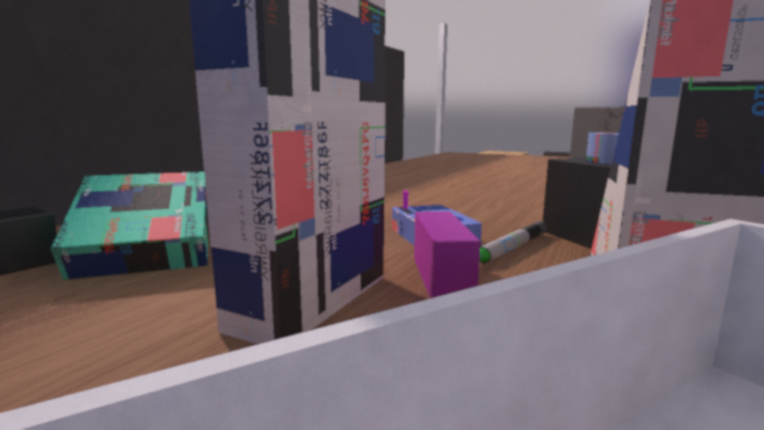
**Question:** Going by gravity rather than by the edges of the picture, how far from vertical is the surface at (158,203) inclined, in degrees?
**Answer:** 68 deg

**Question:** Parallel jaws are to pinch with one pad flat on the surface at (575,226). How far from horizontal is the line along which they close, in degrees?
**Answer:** 0 deg

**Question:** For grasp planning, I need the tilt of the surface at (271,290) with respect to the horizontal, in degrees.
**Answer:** 90 deg

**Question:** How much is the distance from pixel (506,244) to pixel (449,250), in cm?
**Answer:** 11.2 centimetres

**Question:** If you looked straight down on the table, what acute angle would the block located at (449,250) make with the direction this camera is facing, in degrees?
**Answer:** 3 deg

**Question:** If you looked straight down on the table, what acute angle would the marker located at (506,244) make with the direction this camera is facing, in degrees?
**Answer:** 41 deg

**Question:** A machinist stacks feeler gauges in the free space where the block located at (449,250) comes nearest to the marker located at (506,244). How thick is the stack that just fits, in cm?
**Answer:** 0.9 centimetres

